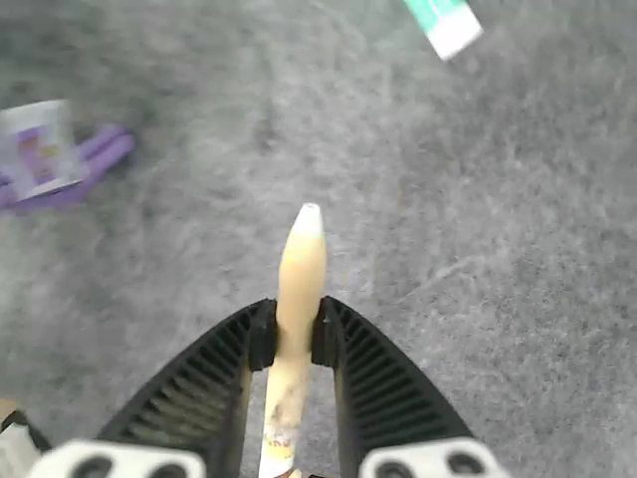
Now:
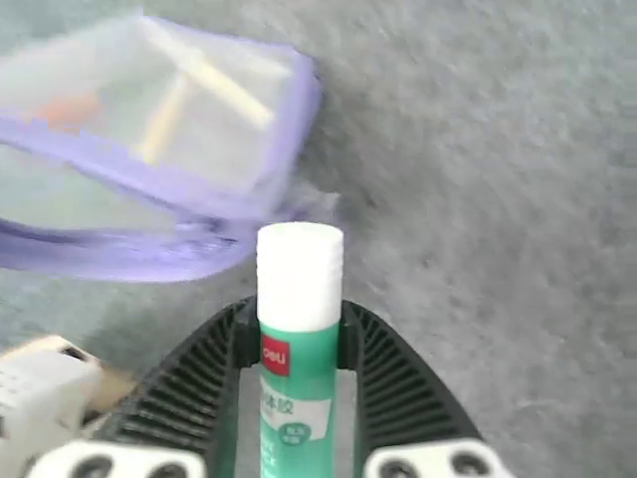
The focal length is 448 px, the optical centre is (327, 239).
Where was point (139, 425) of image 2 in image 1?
on the gripper
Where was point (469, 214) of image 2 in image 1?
[297, 59]
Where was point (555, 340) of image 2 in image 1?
[454, 183]
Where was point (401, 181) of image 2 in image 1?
[195, 46]
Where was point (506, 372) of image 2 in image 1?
[406, 243]
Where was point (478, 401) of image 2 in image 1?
[384, 287]
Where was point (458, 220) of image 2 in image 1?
[286, 72]
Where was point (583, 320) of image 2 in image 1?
[481, 145]
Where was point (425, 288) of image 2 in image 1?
[278, 177]
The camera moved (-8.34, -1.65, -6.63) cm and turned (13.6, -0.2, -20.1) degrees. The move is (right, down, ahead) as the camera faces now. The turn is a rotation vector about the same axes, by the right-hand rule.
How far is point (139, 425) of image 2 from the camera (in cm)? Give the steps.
In image 1: it moves with the camera, so can't triangulate
Depth ≈ 8.1 cm
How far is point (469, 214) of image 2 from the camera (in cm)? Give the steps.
In image 1: (297, 59)
Lens distortion: small
Without the rotation = (297, 59) rotated by (-13.6, 0.2, 20.1) degrees = (342, 173)
Shift in x = 342 − 469 = -127 px
Pixels from centre = 342 − 327 = 15 px
Depth = (focal length × move right − pixels from centre × move ahead) / shift = (448 × (-8.34) − 15 × (-6.63)) / (-127) = (-3736.32 − (-99.45)) / (-127) = -3636.87 / (-127) = 28.6 cm
